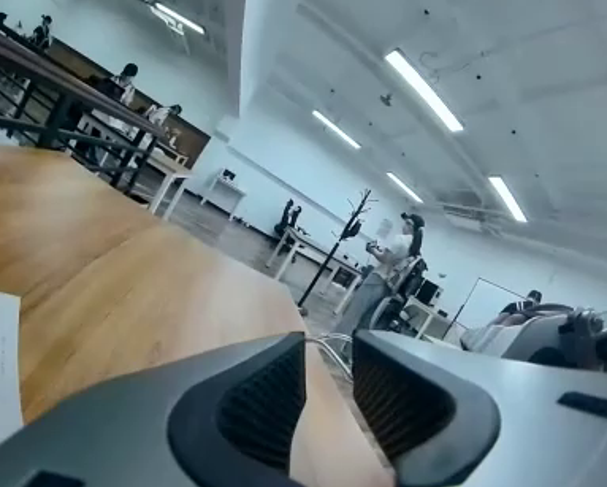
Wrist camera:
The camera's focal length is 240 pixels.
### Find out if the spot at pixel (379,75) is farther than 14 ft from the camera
nope

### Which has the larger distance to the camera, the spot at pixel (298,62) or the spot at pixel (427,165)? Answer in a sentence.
Between the spot at pixel (298,62) and the spot at pixel (427,165), the one lying at greater depth is the spot at pixel (427,165).

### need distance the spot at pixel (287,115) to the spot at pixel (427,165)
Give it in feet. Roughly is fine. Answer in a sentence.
A string stretched from the spot at pixel (287,115) to the spot at pixel (427,165) would measure 11 ft.

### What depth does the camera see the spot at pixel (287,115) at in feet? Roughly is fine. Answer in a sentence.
The z-distance from the camera to the spot at pixel (287,115) is 17 ft.

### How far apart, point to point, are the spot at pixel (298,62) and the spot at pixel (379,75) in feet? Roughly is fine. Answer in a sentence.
Between the spot at pixel (298,62) and the spot at pixel (379,75), the distance is 6 ft.

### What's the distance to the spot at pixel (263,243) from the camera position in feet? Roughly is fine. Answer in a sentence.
The estimated depth of the spot at pixel (263,243) from the camera is 17 ft.

